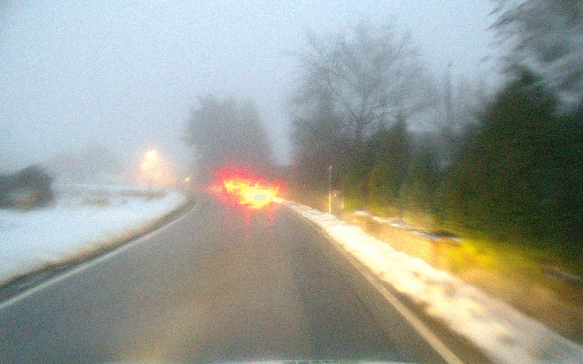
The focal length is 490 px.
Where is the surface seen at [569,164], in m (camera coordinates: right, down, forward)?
(2.62, -0.14, 4.70)

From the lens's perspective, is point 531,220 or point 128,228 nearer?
point 531,220

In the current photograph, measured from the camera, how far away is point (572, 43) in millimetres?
5760

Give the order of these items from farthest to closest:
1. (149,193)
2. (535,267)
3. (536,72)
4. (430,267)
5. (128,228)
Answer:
(149,193)
(128,228)
(430,267)
(536,72)
(535,267)

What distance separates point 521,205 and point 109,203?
18131 millimetres

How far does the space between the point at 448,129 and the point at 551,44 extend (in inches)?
168

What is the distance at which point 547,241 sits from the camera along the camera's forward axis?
4577 mm

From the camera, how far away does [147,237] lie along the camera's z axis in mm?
13117

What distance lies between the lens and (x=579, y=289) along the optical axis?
447cm

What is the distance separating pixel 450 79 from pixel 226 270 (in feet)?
19.3

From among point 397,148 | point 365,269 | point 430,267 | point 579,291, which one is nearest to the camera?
point 579,291

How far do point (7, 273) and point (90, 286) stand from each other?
1552mm

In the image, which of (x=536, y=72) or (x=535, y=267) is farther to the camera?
(x=536, y=72)

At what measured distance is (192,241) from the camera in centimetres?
1218

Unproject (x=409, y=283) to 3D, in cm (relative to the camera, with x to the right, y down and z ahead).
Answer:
(165, 146, 718)

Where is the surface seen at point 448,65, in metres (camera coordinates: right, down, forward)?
(3.02, -2.15, 9.73)

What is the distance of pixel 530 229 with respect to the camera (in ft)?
16.7

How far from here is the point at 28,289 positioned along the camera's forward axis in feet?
22.5

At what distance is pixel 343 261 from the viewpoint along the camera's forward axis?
31.2ft

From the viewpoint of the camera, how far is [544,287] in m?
5.00

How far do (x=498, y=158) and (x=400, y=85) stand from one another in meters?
24.3

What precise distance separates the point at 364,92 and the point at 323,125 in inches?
423
